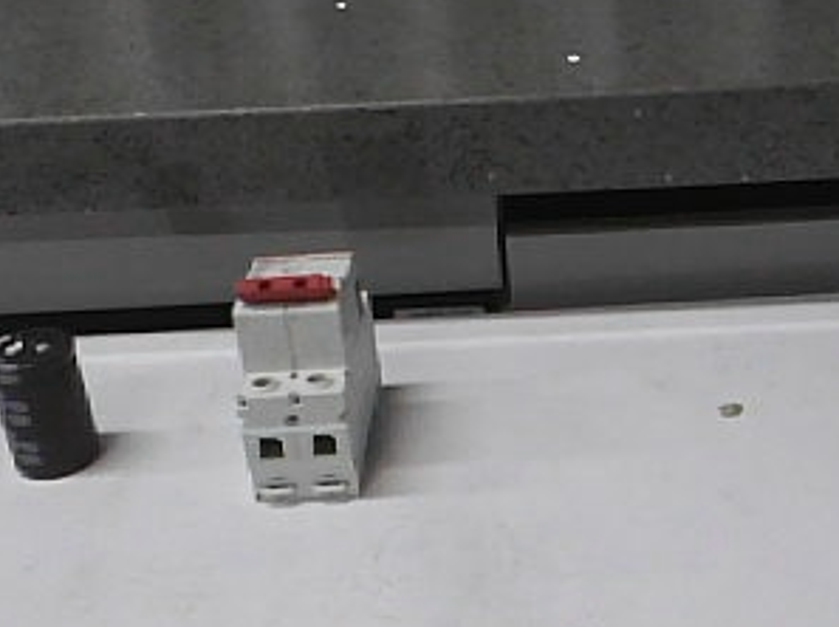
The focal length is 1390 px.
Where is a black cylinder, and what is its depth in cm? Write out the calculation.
Pixel: (35, 374)
Edge pixels: (22, 330), (61, 475)
Size in pixels = √((61 − 22)² + (475 − 330)²) = 150 px
Physical size ≈ 5.2 cm
Depth = focal length × physical size ÷ size in pixels = 1390 × 5.2 ÷ 150 = 48.2 cm
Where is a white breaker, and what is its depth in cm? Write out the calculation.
Pixel: (306, 402)
Edge pixels: (299, 255), (315, 497)
Size in pixels = √((315 − 299)² + (497 − 255)²) = 243 px
Physical size ≈ 8.4 cm
Depth = focal length × physical size ÷ size in pixels = 1390 × 8.4 ÷ 243 = 48.0 cm
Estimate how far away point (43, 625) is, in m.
0.42
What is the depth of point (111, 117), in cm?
53.7
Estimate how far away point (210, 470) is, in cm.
49.2
